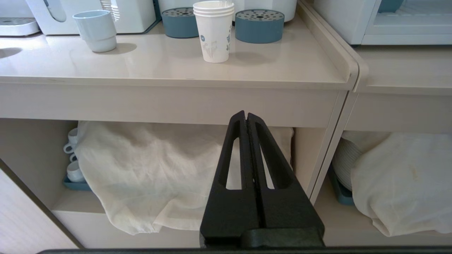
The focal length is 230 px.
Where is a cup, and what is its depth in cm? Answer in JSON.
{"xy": [93, 20], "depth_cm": 47.1}
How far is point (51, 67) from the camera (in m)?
0.46
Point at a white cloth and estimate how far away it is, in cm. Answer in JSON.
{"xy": [148, 162], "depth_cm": 71.2}
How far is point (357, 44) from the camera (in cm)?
50.5
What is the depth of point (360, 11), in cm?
44.6
